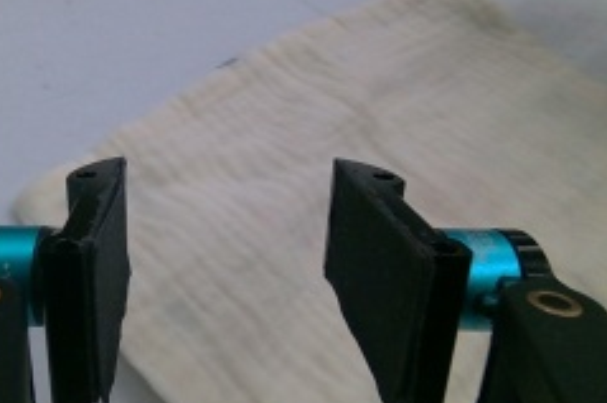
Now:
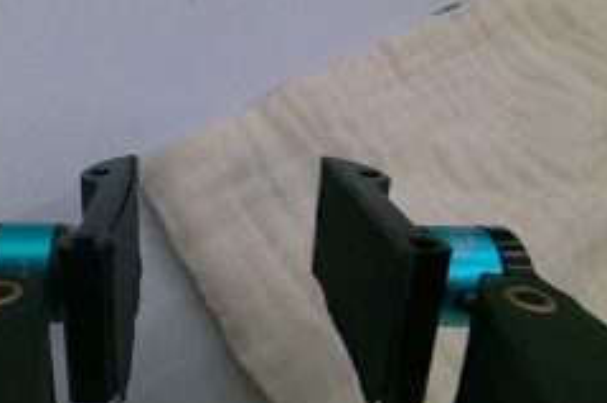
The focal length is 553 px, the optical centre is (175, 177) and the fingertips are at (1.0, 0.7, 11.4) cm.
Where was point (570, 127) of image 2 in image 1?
[309, 129]
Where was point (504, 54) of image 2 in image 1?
[270, 87]
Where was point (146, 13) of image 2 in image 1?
[14, 101]
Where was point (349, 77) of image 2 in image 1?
[156, 121]
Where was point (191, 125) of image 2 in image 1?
[48, 169]
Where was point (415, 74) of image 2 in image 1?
[204, 111]
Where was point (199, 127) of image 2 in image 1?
[52, 169]
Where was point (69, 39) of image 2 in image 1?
out of view
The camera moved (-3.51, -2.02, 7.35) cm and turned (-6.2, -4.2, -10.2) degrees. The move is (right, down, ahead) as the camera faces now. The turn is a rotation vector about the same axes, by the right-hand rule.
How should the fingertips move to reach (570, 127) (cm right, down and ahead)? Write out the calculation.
In image 1: (309, 129)
Lens distortion: small
Corrected for the turn = (309, 129) rotated by (6.2, 4.2, 10.2) degrees = (367, 96)
Parallax in x = 367 - 570 = -203 px
Pixels from centre = 367 - 175 = 192 px
Depth = (focal length * move right - pixels from centre * move ahead) / parallax = (553 * (-3.51) - 192 * 7.35) / (-203) = (-1941.03 - 1411.2) / (-203) = -3352.23 / (-203) = 16.5 cm
Right of the camera = (x - centre x) * depth / focal length = (570 - 175) * 16.5 / 553 = 11.8 cm
Down from the camera = (y - centre y) * depth / focal length = (127 - 177) * 16.5 / 553 = -1.5 cm
Offset = (right, down, depth) - fingertips = (11.8, -1.5, 16.5) - (1.0, 0.7, 11.4) = (10.8, -2.2, 5.1) cm
Is that point where the fingertips would close? no
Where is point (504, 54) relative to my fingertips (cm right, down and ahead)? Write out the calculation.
In image 1: (270, 87)
Lens distortion: small
Corrected for the turn = (270, 87) rotated by (6.2, 4.2, 10.2) degrees = (335, 45)
Parallax in x = 335 - 504 = -169 px
Pixels from centre = 335 - 175 = 160 px
Depth = (focal length * move right - pixels from centre * move ahead) / parallax = (553 * (-3.51) - 160 * 7.35) / (-169) = (-1941.03 - 1176) / (-169) = -3117.03 / (-169) = 18.4 cm
Right of the camera = (x - centre x) * depth / focal length = (504 - 175) * 18.4 / 553 = 10.9 cm
Down from the camera = (y - centre y) * depth / focal length = (54 - 177) * 18.4 / 553 = -4.1 cm
Offset = (right, down, depth) - fingertips = (10.9, -4.1, 18.4) - (1.0, 0.7, 11.4) = (9.9, -4.8, 7.0) cm
Is that point where the fingertips would close? no
